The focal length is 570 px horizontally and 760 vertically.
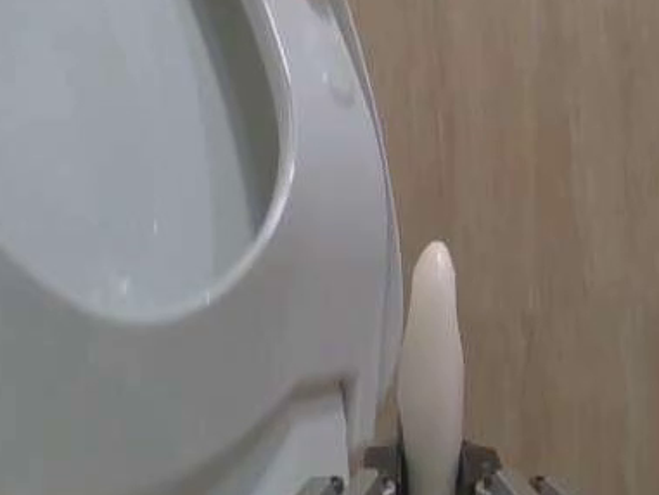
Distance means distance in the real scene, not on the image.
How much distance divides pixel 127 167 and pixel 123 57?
0.055 m

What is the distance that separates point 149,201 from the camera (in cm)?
35.8

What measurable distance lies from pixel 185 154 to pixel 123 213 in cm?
5.6

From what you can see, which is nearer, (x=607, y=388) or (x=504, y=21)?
(x=607, y=388)

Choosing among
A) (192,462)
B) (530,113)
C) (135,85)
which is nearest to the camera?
(192,462)

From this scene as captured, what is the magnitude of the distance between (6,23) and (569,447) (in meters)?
0.557

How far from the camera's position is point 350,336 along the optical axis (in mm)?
377

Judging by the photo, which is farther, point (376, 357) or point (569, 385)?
point (569, 385)

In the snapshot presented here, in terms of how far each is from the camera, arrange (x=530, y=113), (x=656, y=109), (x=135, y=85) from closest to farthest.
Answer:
(x=135, y=85) < (x=656, y=109) < (x=530, y=113)

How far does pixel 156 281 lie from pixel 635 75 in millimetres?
488

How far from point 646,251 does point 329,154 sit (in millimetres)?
365

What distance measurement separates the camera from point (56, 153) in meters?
0.325

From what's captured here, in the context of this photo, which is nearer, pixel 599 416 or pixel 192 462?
pixel 192 462

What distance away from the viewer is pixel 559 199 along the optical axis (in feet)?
1.966

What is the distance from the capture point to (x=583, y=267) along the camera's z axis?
0.577 metres

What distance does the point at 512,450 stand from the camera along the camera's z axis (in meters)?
0.622

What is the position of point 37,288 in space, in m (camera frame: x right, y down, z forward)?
(-0.115, 0.013, 0.241)

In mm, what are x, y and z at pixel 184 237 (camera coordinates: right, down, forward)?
(-89, -4, 366)

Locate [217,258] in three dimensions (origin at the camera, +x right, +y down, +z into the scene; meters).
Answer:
(-0.071, 0.006, 0.376)

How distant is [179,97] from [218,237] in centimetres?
7.4

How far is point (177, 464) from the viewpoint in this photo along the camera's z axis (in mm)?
306

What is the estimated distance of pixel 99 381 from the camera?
0.264 meters

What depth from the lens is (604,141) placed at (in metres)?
0.568
